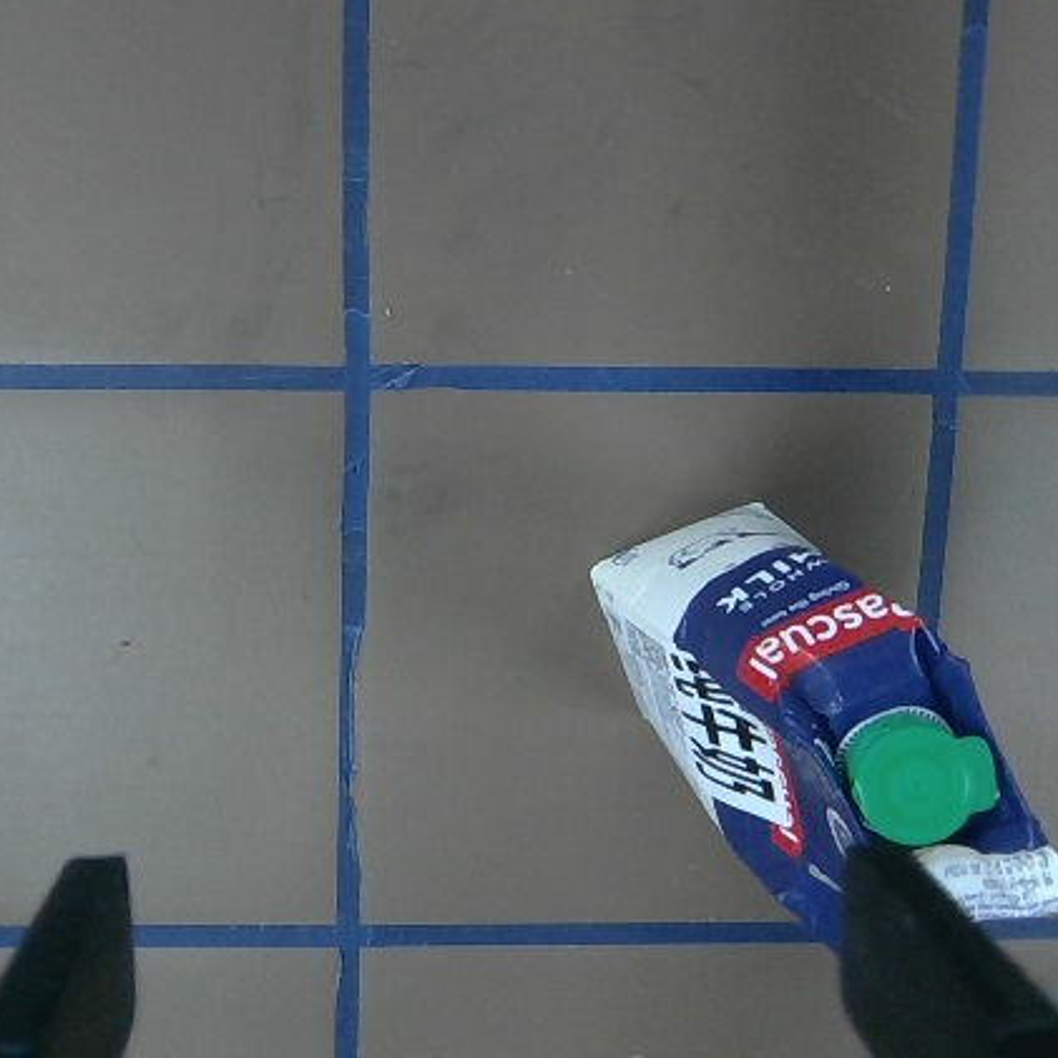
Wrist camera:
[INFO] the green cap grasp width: 35mm
